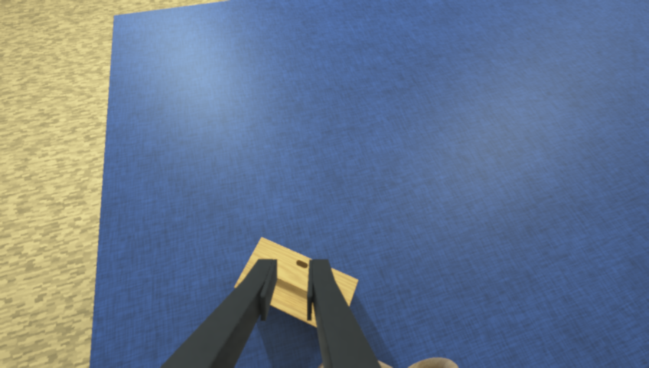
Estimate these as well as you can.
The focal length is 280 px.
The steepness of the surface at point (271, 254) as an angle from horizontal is 0°.
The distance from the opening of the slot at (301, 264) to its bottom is 0.8 cm.
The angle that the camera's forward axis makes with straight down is 27°.
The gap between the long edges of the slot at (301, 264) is 0.5 cm.
